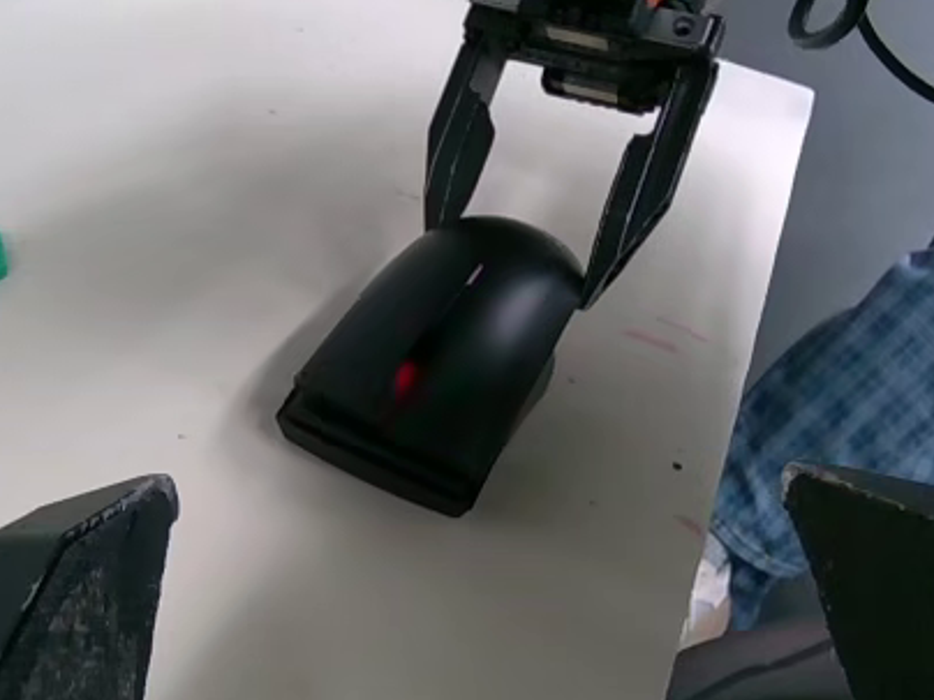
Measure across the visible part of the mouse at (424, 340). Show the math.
True size ≈ 5.7 cm
Edge pixels: (359, 300), (530, 406)
Size in the image = √((530 - 359)² + (406 - 300)²) = 201 px
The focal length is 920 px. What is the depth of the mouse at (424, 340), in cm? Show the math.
Depth = focal length × true size / size in the image = 920 × 5.7 / 201 = 26.1 cm
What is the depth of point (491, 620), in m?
0.212
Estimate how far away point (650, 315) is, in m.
0.347
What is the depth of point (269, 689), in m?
0.184
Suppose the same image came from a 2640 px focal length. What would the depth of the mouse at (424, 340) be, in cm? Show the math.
Depth = focal length × true size / size in the image = 2640 × 5.7 / 201 = 74.9 cm
